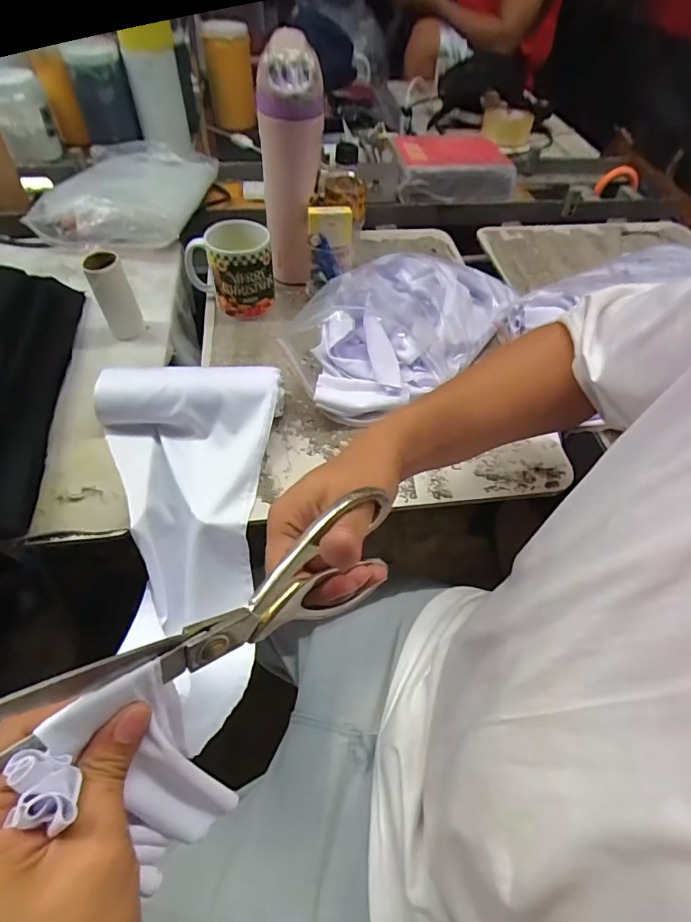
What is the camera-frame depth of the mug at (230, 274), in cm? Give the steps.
Opposite edges: (239, 219), (239, 319)
Real span across the view ≈ 13.5 cm
Span in pixels = 319 − 219 = 100 px
Focal length ≈ 470 px
Depth = focal length × real span ÷ span in pixels = 470 × 13.5 ÷ 100 = 63.5 cm
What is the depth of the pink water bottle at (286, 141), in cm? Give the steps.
Opposite edges: (290, 27), (290, 285)
Real span across the view ≈ 33.7 cm
Span in pixels = 285 − 27 = 258 px
Depth = focal length × real span ÷ span in pixels = 470 × 33.7 ÷ 258 = 61.4 cm
